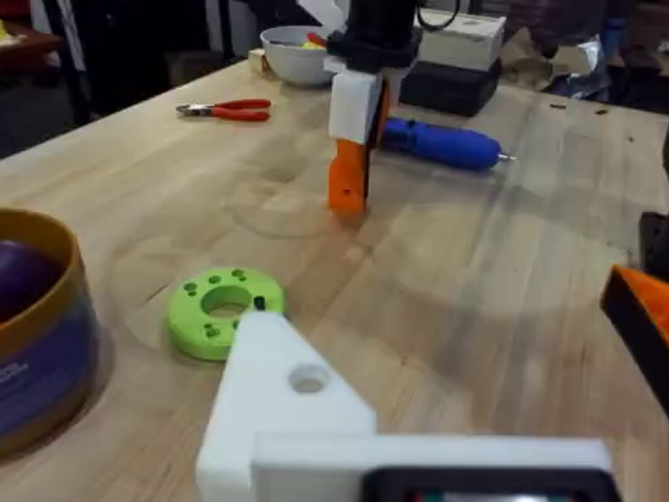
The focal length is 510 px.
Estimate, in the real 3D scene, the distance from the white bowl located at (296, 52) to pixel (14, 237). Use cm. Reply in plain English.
I'd say 56.8 centimetres.
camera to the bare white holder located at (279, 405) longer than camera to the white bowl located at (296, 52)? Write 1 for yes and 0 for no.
0
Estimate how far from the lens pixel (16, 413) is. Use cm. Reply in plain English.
Approximately 29.0 centimetres.
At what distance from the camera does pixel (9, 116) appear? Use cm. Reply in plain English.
Roughly 303.2 centimetres from the viewpoint.
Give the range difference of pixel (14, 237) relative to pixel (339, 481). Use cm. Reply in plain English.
Something like 23.7 centimetres.
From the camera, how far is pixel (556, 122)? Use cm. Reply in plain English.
The depth is 76.9 centimetres.
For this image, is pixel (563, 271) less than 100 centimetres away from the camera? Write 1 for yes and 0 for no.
1
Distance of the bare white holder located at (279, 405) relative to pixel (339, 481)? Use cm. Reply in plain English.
Best guess: 2.4 centimetres.
